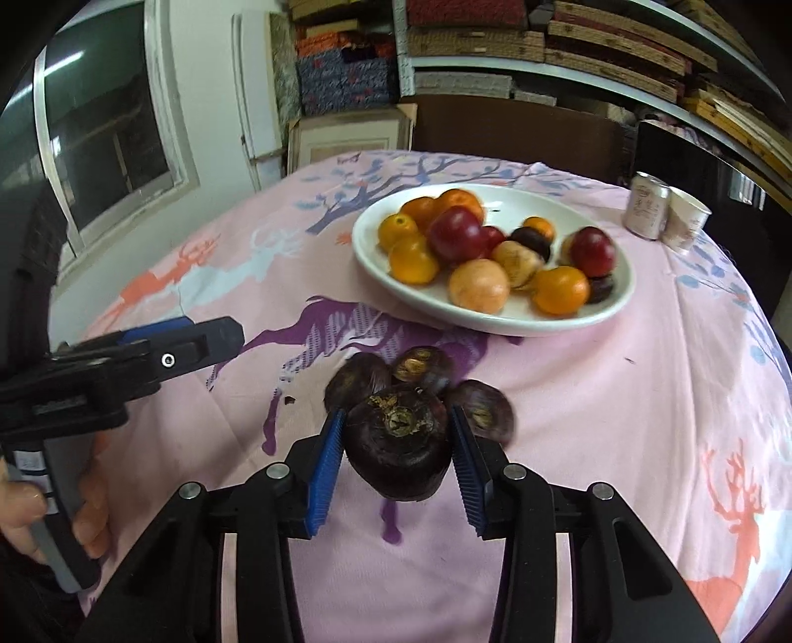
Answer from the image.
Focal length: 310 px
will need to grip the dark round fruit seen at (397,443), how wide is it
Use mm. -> The dark round fruit seen at (397,443): about 39 millimetres.
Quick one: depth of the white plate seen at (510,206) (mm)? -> 328 millimetres, roughly.
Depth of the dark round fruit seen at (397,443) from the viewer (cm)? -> Approximately 10.5 centimetres.
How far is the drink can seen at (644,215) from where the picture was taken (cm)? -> I'd estimate 29.4 centimetres.
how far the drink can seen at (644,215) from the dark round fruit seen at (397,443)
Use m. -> Approximately 0.443 metres.
